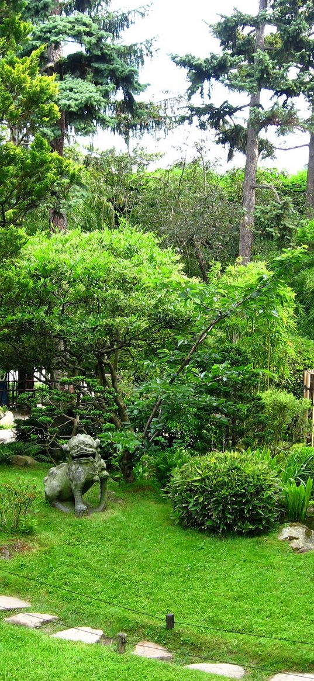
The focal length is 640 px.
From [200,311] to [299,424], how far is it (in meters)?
2.49

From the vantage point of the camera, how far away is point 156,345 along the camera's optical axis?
9641 millimetres

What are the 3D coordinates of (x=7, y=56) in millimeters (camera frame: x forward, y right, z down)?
(7234, -1685, -3191)

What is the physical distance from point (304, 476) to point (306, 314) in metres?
7.72

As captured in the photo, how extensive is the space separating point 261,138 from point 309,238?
350 centimetres

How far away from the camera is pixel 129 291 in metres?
8.84

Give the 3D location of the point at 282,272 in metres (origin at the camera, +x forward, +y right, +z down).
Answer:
(7.34, 1.43, -0.78)

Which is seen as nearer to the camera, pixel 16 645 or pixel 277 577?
pixel 16 645

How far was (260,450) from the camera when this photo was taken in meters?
8.75

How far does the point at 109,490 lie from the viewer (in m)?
8.28

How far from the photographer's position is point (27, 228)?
635 inches

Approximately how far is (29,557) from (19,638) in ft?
5.68

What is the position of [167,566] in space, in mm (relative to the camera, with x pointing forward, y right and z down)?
(6230, 102, 2187)

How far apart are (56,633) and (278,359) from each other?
6.40m

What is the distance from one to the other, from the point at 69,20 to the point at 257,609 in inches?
467

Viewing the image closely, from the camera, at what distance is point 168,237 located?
53.9 ft

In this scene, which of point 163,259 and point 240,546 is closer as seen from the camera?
point 240,546

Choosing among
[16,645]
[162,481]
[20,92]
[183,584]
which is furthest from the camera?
[162,481]

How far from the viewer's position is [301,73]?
1523cm

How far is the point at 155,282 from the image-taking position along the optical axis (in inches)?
314

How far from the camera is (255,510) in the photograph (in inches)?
266

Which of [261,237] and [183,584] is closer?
[183,584]

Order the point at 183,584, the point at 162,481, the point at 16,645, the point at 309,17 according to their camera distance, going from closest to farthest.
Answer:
the point at 16,645
the point at 183,584
the point at 162,481
the point at 309,17
